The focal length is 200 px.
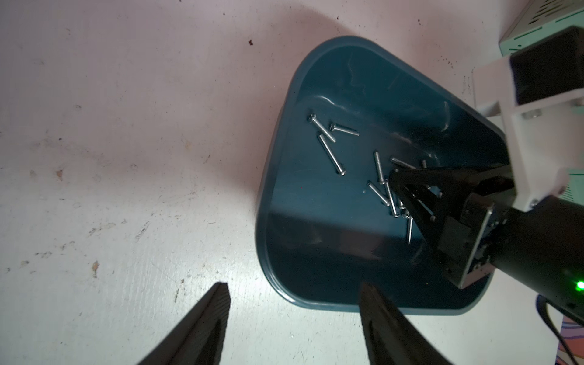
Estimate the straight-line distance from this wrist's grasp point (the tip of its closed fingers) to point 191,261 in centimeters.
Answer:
10.5

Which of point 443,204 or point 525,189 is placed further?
point 443,204

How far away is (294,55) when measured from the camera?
18.0 centimetres

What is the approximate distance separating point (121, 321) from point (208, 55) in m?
0.20

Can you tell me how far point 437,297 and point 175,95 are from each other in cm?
27.9

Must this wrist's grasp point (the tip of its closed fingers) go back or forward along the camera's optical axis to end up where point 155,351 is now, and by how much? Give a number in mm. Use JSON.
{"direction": "back", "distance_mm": 36}

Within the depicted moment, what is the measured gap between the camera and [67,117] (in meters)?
0.13

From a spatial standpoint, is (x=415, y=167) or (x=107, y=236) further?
(x=415, y=167)

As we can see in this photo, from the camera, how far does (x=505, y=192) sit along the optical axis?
135 millimetres

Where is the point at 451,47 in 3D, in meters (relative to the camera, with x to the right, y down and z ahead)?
(0.195, -0.151, 0.249)

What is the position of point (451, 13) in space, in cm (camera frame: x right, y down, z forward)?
(19.2, -18.8, 24.6)

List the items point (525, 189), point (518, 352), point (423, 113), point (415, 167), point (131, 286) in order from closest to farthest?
point (525, 189), point (131, 286), point (423, 113), point (415, 167), point (518, 352)

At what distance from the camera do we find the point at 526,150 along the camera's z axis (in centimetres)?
12.7

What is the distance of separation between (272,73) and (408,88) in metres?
0.11

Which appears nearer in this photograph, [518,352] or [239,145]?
[239,145]

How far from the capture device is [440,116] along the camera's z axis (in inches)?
7.19

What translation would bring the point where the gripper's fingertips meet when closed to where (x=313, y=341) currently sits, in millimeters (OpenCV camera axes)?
(21, 104, 113)

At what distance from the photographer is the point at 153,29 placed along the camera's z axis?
5.62 inches

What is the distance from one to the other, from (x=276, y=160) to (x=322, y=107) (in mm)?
99

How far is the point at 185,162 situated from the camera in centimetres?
15.6

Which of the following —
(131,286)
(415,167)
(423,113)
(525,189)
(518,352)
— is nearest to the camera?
(525,189)

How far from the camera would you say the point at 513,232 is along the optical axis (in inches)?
5.33

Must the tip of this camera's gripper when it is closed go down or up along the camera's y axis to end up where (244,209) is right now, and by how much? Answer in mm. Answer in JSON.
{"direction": "up", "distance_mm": 27}

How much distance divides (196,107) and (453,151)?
271 mm

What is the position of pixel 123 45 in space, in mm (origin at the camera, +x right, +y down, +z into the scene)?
(-114, -85, 137)

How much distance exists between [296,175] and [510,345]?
0.49 m

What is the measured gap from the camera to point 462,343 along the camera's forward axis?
0.30 metres
